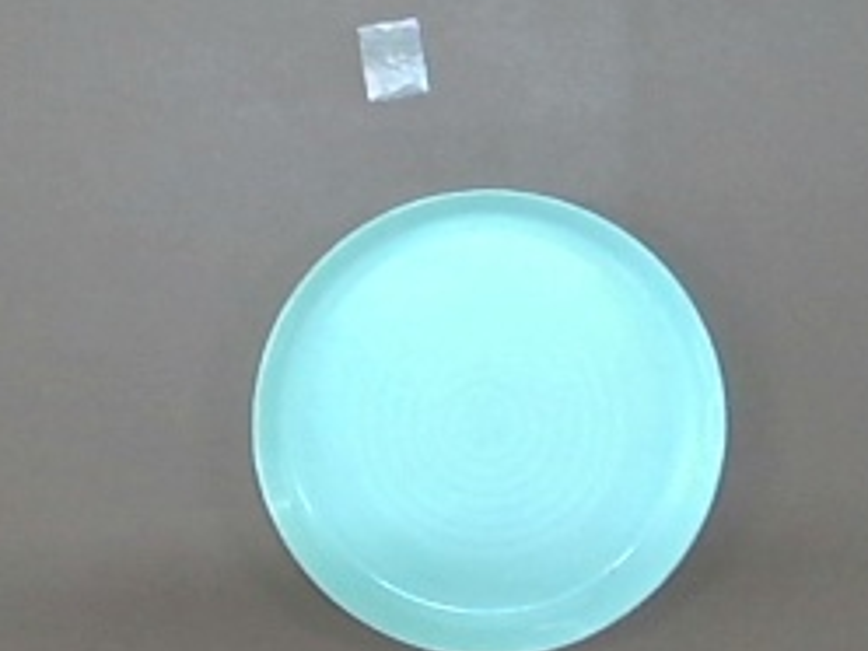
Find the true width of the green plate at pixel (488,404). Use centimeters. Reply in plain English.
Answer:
The green plate at pixel (488,404) has a width of 18.3 cm.
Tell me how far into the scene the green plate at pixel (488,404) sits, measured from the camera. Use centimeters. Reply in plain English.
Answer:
The green plate at pixel (488,404) has a depth from the camera of 54.0 cm.
